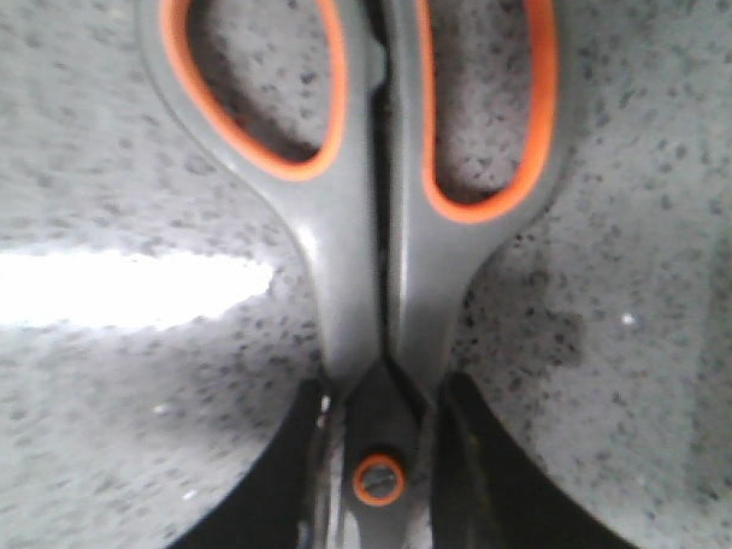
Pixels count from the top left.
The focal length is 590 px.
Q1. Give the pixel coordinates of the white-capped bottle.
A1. Not in view.

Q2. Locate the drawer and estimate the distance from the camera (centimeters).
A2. Drawer not visible.

